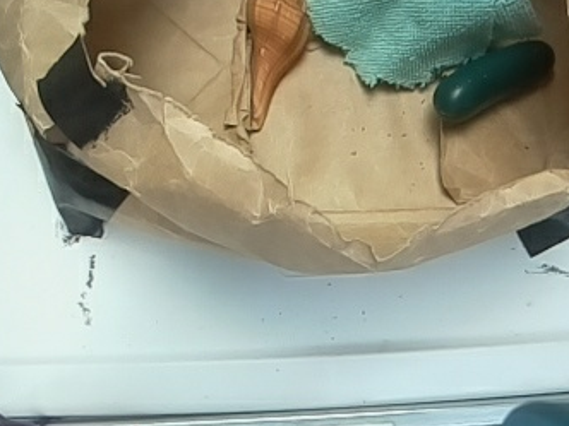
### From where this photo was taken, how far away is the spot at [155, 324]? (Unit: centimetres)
28.4

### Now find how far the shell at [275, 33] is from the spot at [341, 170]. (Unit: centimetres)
7.7

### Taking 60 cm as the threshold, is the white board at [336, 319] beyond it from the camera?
no

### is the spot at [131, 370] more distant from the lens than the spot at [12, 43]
yes

